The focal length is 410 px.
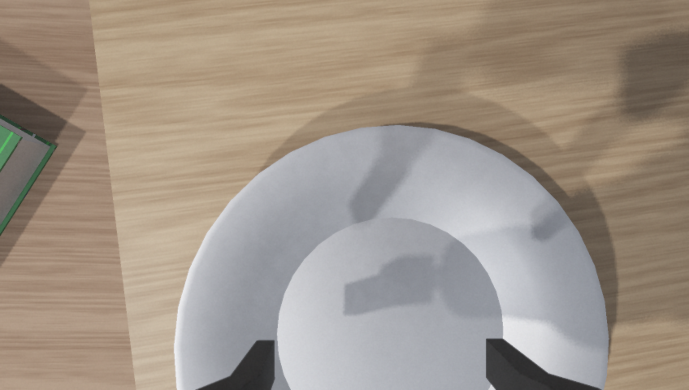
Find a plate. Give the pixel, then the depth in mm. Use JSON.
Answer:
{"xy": [391, 270], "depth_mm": 191}

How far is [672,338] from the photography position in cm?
20.3

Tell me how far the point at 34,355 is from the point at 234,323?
93 mm

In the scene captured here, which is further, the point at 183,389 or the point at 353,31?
the point at 353,31

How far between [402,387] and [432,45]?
0.164 m

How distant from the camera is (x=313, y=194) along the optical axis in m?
0.182

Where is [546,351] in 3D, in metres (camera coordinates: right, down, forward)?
(0.093, 0.072, 0.187)

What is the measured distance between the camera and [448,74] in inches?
7.94

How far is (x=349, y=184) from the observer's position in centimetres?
18.4

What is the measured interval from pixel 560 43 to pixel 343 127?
4.67 inches

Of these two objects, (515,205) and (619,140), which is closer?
(515,205)

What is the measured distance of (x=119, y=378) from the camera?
0.185 m

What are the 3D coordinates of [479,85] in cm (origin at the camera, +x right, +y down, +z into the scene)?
(6.7, -5.4, 20.3)

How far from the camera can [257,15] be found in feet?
0.645

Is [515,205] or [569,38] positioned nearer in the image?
[515,205]

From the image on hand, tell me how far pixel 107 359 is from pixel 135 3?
6.51 inches

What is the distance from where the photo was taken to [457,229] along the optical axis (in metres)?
0.193

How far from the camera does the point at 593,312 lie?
181 mm
